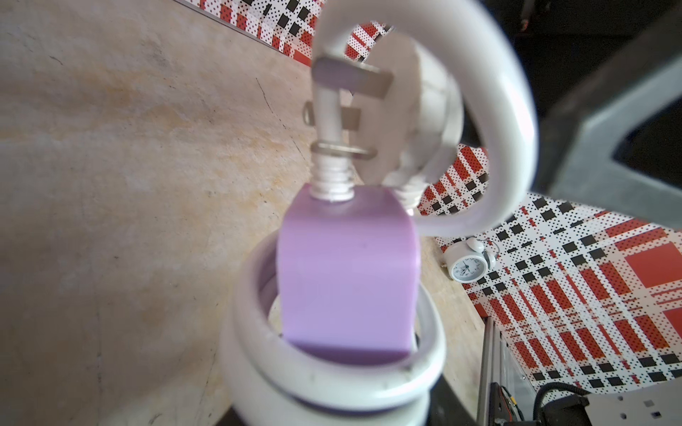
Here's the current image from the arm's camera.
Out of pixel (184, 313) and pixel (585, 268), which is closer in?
pixel (184, 313)
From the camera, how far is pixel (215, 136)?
~26.9 cm
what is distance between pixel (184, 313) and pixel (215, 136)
~17.9 cm
